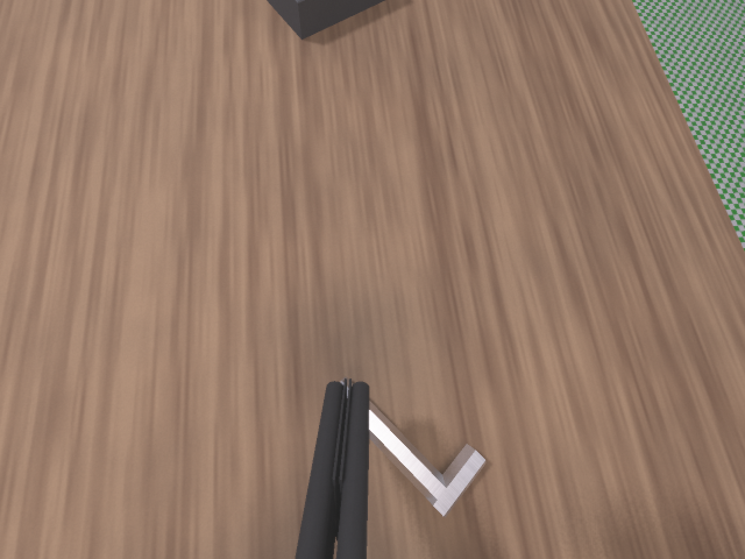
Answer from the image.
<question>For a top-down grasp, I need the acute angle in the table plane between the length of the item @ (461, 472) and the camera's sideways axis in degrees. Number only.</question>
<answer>44</answer>
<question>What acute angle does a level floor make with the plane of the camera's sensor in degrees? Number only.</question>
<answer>18</answer>
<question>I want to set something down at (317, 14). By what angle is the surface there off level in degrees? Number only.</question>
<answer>90</answer>
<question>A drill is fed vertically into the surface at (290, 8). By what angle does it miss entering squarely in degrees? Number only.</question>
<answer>90</answer>
